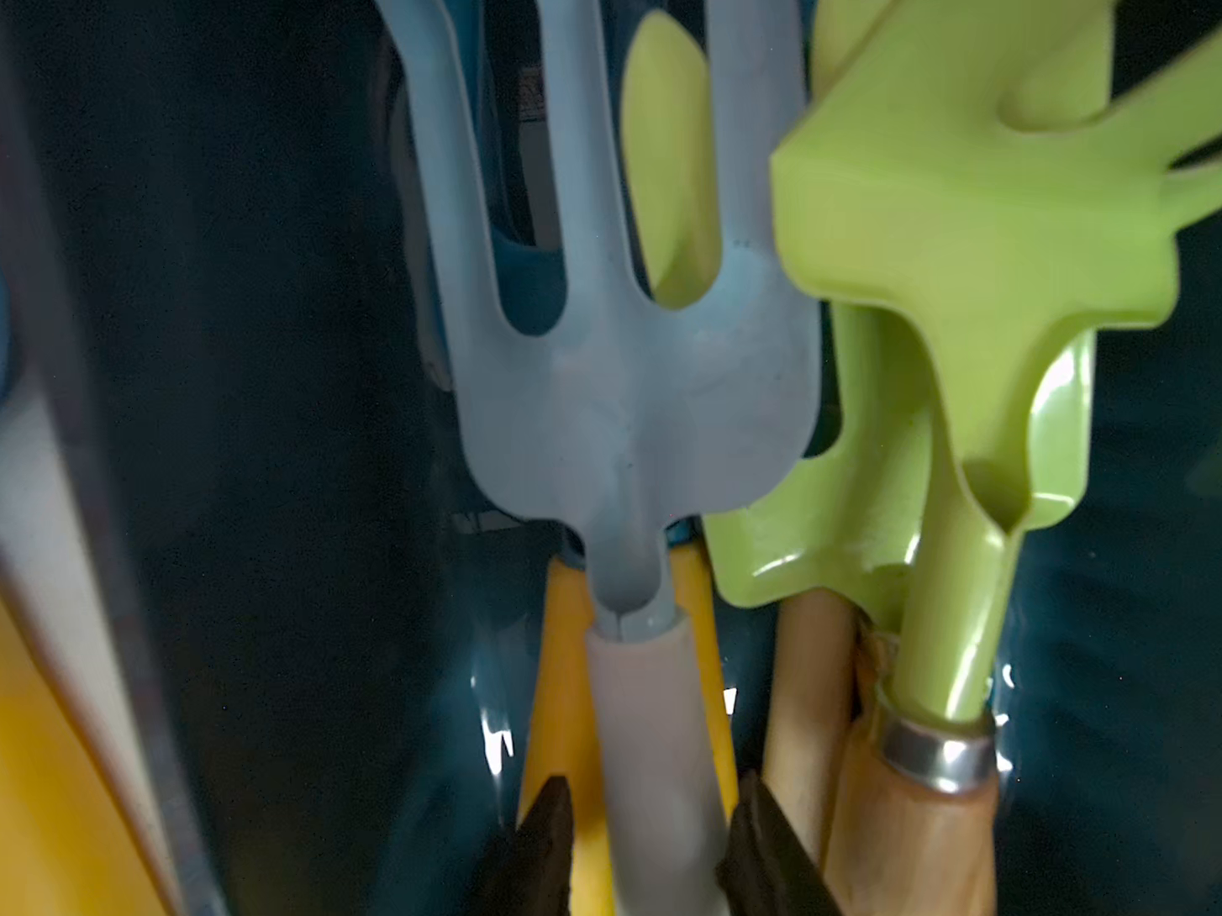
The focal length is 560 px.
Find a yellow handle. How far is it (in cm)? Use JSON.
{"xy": [54, 870], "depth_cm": 12.2}
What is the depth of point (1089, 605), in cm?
11.9
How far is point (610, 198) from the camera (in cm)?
8.5
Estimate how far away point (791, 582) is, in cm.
10.5
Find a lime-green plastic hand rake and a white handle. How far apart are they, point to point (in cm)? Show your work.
Lime-green plastic hand rake: at (961, 215), depth ≈ 7.7 cm
White handle: at (665, 810), depth ≈ 8.4 cm
Gap in the image plane ≈ 8.9 cm
Depth gap = 8.4 − 7.7 = 0.7 cm
Straight-line distance = √(gap in the image plane² + depth gap²) = √(8.9² + 0.7²) = 8.9 cm
